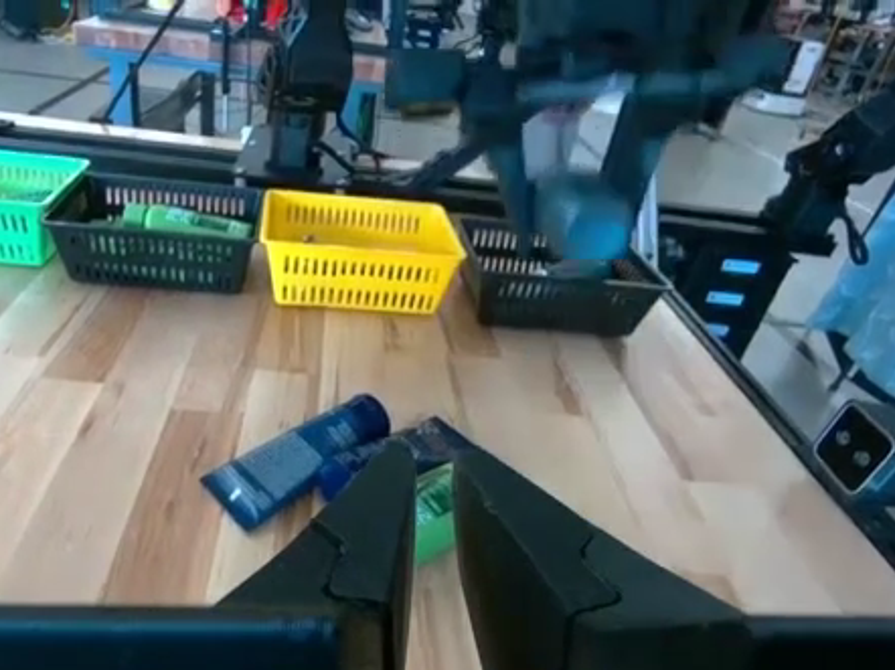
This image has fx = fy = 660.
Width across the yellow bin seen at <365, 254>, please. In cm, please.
14.6
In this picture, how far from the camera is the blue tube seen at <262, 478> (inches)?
13.3
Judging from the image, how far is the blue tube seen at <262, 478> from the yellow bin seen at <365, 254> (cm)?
20.9
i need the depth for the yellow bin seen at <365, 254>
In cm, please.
48.3
